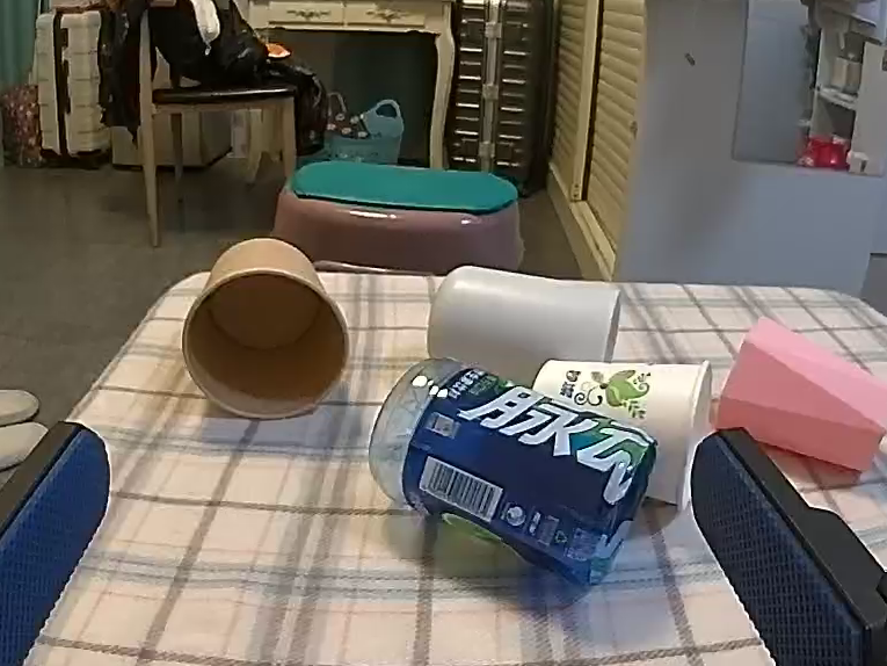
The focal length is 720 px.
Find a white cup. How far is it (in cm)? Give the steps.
Location: (497, 321)
Edge pixels: (430, 317), (614, 340)
Size in pixels = sqrt((614 - 430)**2 + (340 - 317)**2) = 185 px
Physical size ~ 10.3 cm
Depth = focal length * physical size / size in pixels = 720 * 10.3 / 185 = 40.1 cm
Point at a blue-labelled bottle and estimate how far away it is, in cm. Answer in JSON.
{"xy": [517, 462], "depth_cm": 26.1}
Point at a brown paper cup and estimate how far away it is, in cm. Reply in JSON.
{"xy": [266, 337], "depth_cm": 44.1}
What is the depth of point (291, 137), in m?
1.926
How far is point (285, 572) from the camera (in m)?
0.270
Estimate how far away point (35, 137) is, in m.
2.725
